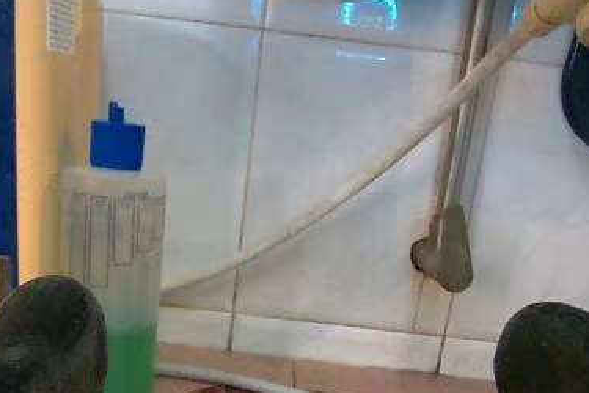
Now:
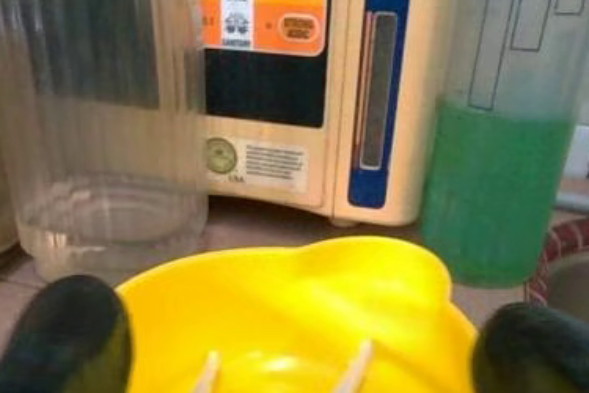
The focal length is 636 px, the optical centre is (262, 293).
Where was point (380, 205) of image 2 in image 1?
out of view
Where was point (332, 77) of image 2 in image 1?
out of view
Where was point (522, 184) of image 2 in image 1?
[117, 376]
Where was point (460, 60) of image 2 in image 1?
hidden
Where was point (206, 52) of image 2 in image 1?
out of view
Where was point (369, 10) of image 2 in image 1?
out of view
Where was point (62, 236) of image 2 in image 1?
out of view
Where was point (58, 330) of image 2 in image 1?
on the gripper
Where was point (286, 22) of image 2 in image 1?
out of view
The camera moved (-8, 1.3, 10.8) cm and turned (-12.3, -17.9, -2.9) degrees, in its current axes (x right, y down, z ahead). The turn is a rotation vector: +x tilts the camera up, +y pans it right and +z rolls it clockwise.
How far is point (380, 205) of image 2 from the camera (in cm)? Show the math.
Same point in image 1: out of view, so can't triangulate
Estimated depth ~ 30.9 cm
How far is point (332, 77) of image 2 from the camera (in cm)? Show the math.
Same point in image 1: out of view, so can't triangulate
Estimated depth ~ 28.6 cm
